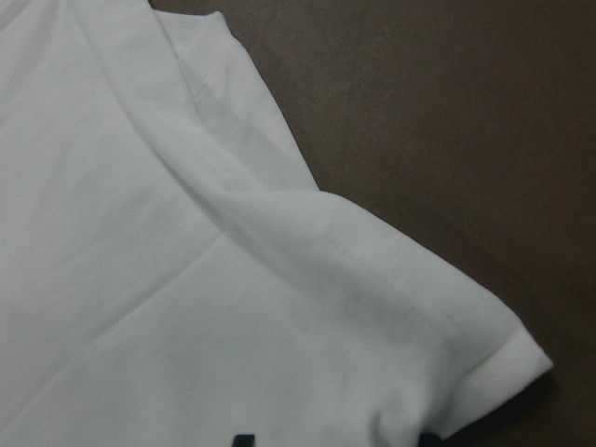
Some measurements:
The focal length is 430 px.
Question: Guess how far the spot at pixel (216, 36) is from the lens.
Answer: The camera is 22.2 cm from the spot at pixel (216, 36).

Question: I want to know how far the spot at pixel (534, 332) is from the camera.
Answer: The depth is 14.6 cm.

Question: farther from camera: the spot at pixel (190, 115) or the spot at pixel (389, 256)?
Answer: The spot at pixel (190, 115) is deeper.

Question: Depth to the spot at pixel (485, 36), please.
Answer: Its depth is about 17.8 cm.

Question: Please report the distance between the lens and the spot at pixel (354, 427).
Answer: The camera is 15.1 cm from the spot at pixel (354, 427).

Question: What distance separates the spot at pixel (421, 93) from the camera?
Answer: Close to 18.1 cm.

